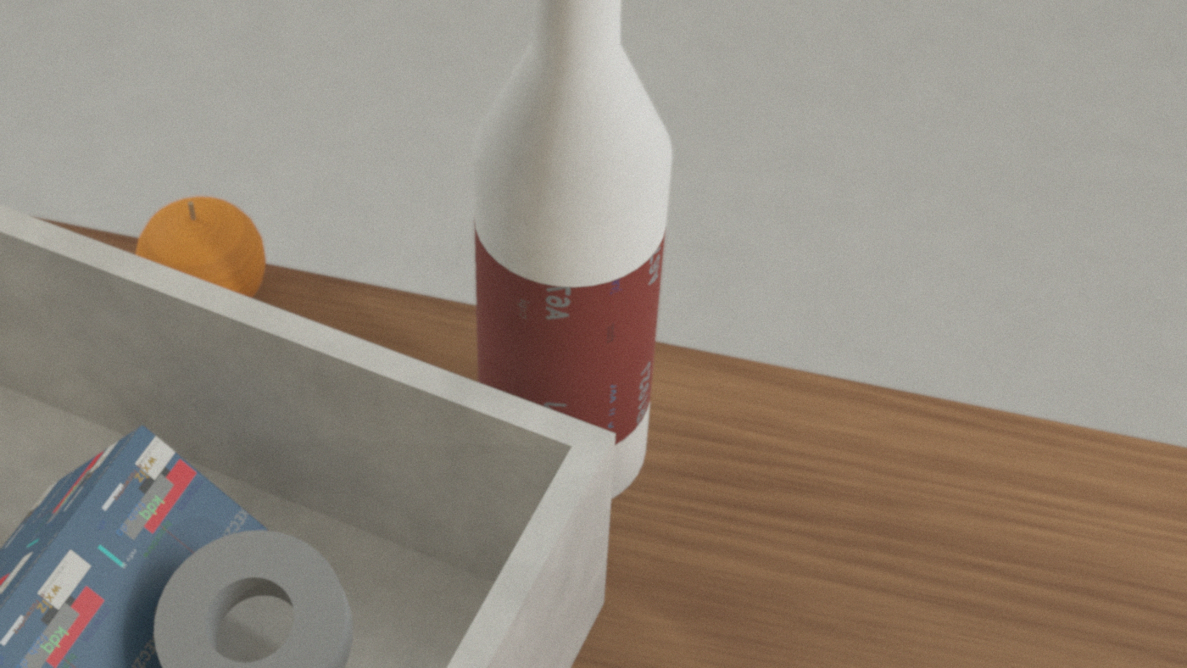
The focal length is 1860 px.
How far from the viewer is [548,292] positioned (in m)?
0.71

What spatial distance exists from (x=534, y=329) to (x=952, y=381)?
142.1cm

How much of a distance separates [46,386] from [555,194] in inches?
11.53

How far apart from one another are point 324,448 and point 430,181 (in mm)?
1510

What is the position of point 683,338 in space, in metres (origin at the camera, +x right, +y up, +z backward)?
(0.103, -0.005, -2.116)

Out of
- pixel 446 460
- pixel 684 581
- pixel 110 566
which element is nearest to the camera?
pixel 110 566

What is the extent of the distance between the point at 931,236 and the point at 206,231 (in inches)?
59.04

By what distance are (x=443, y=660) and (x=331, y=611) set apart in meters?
0.12

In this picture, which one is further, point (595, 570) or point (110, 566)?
point (595, 570)

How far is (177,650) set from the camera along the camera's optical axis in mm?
660

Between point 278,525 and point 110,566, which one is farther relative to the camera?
point 278,525

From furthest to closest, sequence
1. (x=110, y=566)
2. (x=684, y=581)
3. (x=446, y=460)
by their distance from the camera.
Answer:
(x=684, y=581) → (x=446, y=460) → (x=110, y=566)

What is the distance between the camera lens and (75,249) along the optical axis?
0.76m

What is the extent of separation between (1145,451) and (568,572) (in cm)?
30.6

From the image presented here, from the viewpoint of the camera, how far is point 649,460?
0.84 m

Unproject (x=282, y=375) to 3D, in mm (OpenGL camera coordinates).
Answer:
(-125, -17, -749)

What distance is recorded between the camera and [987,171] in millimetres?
2308

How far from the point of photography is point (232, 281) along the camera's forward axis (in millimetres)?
858

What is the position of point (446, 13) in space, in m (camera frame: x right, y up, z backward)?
(-0.195, 0.426, -2.468)

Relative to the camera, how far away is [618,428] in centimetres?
79.2

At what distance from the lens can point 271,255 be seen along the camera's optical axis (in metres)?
2.18

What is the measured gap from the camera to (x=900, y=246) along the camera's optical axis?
222.1 centimetres

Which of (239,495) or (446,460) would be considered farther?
(239,495)
